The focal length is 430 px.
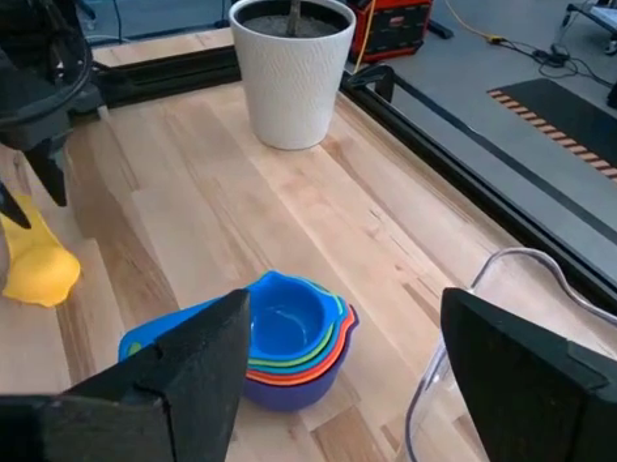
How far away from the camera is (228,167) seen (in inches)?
18.84

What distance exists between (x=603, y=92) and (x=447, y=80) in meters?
0.95

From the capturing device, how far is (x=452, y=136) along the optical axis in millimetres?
2114

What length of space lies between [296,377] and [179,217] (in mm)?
231

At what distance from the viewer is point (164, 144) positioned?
0.50 m

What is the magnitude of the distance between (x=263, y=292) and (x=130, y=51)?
534mm

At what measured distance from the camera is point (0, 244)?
0.39m

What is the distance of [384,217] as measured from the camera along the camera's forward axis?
439mm

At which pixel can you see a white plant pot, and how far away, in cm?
(293, 69), 42.2 cm

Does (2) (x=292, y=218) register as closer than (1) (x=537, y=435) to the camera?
No

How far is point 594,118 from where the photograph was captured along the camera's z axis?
230.8 centimetres

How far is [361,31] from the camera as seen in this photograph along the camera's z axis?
238.6 centimetres

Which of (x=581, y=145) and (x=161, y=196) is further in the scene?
(x=581, y=145)

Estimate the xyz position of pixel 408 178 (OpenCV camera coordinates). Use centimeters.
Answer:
(11.4, -6.0, 48.4)

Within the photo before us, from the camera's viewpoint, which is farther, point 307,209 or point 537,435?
point 307,209

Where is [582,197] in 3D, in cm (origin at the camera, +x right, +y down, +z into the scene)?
(120.1, -14.6, 183.9)

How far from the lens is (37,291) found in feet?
1.07

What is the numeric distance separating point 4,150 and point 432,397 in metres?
0.51
